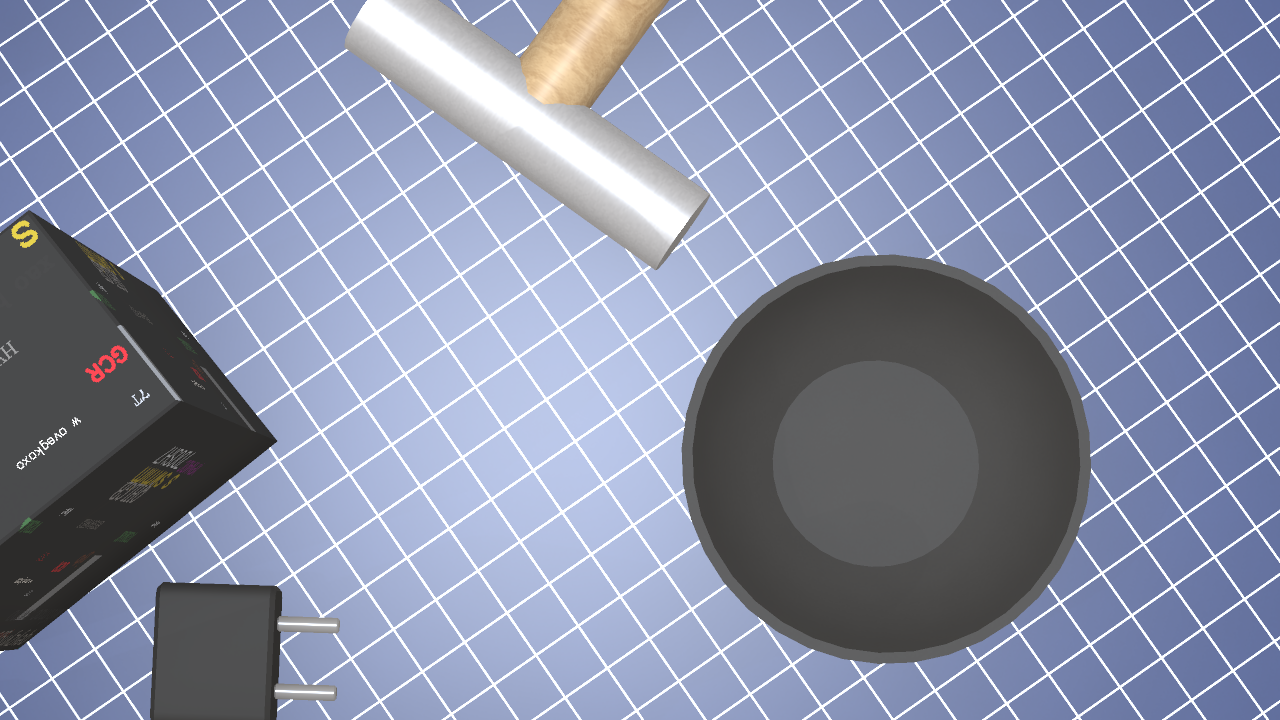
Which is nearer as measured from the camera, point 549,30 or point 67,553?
point 67,553

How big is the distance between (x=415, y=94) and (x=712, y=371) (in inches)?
4.66

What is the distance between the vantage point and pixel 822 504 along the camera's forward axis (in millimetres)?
760

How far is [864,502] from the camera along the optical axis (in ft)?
2.492

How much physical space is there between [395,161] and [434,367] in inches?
2.41

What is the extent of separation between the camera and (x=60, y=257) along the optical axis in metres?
0.603

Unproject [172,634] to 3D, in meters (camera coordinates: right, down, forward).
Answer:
(-0.131, 0.077, 0.742)

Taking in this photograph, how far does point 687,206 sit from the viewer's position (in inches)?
29.34

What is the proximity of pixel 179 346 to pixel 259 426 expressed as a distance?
0.052 meters

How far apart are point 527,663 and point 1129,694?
0.172m

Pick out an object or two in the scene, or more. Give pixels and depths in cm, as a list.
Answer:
- bowl (886,459): 76.1 cm

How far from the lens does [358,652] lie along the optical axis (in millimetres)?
760

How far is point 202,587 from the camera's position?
745 mm

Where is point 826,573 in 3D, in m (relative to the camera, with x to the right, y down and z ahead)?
(0.053, 0.061, 0.754)

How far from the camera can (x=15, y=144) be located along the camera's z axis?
77.2 centimetres

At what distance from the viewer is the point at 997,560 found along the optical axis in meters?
0.746
